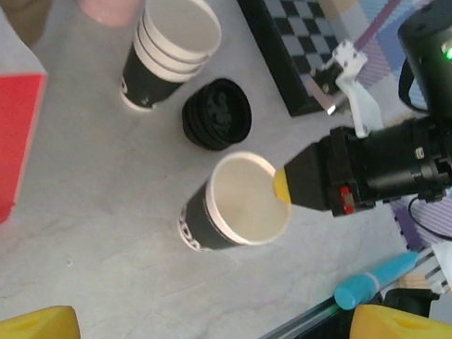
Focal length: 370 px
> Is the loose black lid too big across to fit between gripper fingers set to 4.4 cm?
yes
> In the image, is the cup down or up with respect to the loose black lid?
down
